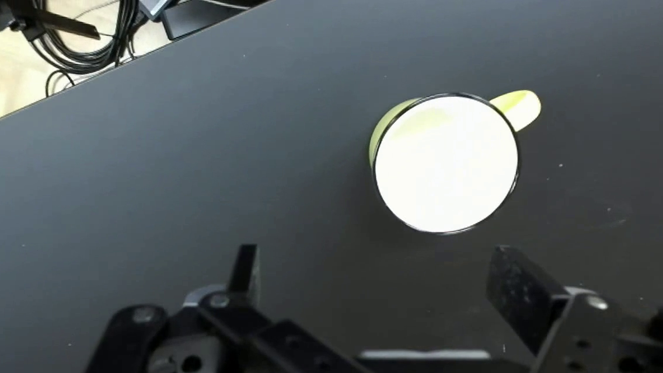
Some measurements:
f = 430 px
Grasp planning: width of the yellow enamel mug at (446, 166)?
Around 9.8cm across.
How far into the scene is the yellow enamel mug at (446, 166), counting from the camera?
Its depth is about 28.7cm.
